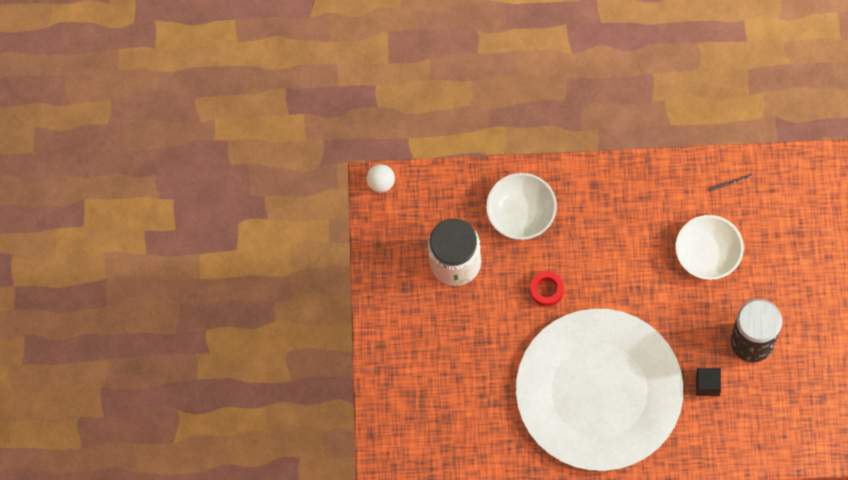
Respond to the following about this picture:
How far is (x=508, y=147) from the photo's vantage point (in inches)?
182.31

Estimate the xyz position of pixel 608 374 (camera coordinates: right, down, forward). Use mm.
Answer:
(277, 202, 3573)

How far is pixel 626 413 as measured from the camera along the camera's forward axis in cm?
355.4

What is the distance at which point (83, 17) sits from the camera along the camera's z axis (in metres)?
4.756

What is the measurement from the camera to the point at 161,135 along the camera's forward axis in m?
4.671

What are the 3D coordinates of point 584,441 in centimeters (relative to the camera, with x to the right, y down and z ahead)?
(23.9, 30.0, 354.0)

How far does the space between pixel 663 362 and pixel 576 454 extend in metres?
0.193

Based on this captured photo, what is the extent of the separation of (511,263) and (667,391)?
1.019 feet

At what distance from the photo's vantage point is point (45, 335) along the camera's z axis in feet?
14.944

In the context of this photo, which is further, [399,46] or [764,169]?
[399,46]

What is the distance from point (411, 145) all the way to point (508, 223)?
101.2 cm

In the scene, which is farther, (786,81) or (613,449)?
(786,81)

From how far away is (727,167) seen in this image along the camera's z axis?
367.0 cm

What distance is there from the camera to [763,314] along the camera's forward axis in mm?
3469

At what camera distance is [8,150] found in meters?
4.676

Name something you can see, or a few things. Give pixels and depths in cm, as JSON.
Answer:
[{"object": "jar", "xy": [454, 252], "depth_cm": 353.2}]

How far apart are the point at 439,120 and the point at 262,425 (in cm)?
69.5

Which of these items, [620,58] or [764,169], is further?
[620,58]
